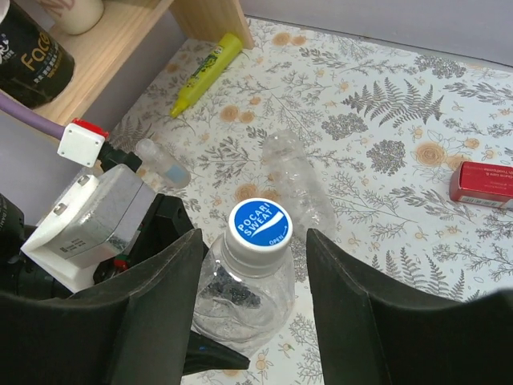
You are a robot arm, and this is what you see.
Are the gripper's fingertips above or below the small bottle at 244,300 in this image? above
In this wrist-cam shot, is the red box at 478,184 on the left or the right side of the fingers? right
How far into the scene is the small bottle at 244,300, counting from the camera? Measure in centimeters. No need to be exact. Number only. 17
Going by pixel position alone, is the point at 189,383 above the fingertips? no
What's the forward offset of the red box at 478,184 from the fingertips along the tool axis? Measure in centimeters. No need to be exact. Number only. 18
